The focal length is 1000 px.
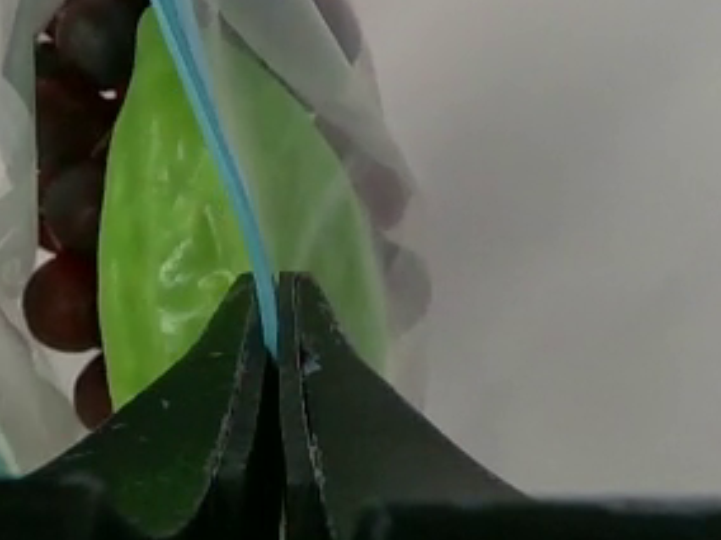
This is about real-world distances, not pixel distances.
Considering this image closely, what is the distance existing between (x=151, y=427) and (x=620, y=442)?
0.31 metres

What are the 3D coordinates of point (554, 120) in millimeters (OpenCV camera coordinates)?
(79, -61, 405)

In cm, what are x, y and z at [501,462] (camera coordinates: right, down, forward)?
(5.1, 7.0, 37.8)

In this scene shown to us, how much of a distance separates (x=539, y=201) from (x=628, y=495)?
113mm

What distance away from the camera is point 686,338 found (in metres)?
0.38

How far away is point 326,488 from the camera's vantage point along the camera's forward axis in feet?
0.25

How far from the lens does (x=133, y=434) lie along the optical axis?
8.8 cm

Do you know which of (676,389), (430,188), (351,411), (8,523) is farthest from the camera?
(430,188)

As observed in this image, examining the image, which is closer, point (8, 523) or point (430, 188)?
point (8, 523)

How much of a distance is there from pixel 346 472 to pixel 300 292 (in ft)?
0.19

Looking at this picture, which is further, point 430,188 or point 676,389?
point 430,188

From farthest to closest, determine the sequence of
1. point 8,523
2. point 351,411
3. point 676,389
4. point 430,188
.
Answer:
point 430,188
point 676,389
point 351,411
point 8,523

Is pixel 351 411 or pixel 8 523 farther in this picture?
pixel 351 411

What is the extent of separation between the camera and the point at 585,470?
14.71 inches

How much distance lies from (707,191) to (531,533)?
0.38 metres

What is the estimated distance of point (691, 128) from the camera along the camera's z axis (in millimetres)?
397

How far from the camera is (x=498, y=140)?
40.7 cm

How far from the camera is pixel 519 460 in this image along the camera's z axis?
14.84 inches

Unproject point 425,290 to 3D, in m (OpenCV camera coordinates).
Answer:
(0.024, 0.007, 0.383)

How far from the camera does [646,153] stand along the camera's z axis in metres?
0.40

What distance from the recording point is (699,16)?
40.8 cm

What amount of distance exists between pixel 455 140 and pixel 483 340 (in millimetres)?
83

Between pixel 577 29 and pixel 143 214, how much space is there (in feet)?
0.98
